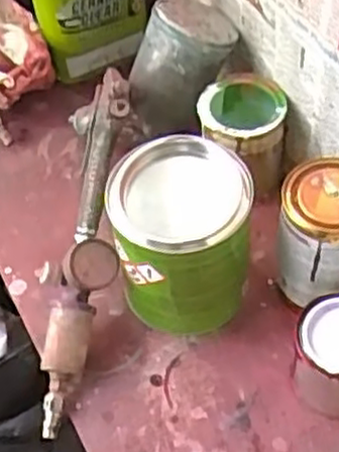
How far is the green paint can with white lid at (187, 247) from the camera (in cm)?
61.2
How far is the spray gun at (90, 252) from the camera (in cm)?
64.5
